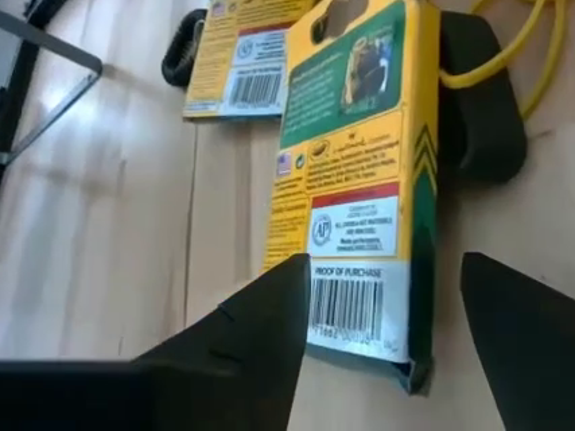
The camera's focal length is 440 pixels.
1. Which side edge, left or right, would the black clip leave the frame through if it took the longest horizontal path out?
left
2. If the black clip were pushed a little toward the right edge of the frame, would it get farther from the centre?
yes
